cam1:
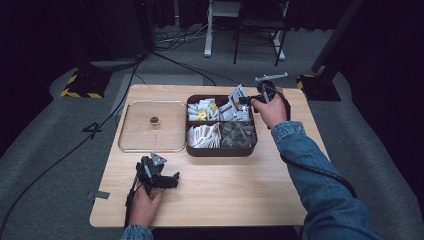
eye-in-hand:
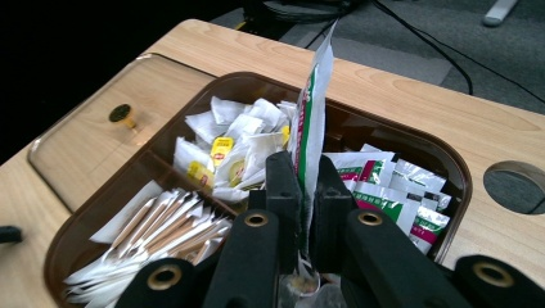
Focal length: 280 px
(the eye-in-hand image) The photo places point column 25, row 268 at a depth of thirty centimetres.
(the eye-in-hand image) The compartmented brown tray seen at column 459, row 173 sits nineteen centimetres from the camera.
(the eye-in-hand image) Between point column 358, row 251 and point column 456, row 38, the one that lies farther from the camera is point column 456, row 38.
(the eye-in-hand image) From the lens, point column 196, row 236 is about twenty-one centimetres away.
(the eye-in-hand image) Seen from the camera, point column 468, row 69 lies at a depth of one hundred thirteen centimetres.
